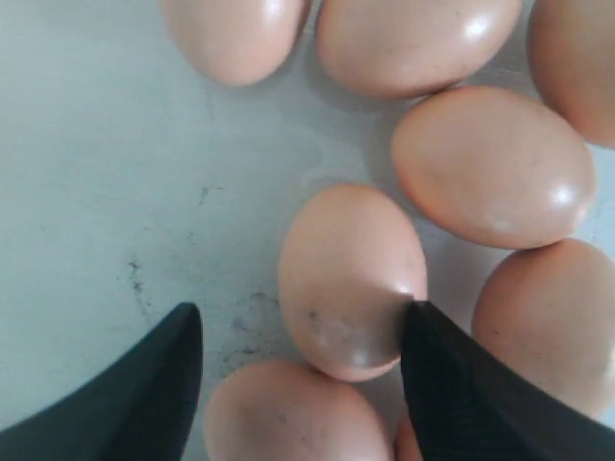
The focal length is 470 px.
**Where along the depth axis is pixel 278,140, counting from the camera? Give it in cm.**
16.1

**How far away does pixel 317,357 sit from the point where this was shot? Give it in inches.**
4.8

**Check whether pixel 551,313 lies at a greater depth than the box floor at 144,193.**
No.

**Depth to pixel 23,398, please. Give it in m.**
0.167

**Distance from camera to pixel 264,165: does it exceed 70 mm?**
Yes.

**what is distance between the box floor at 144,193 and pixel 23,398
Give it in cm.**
8.4

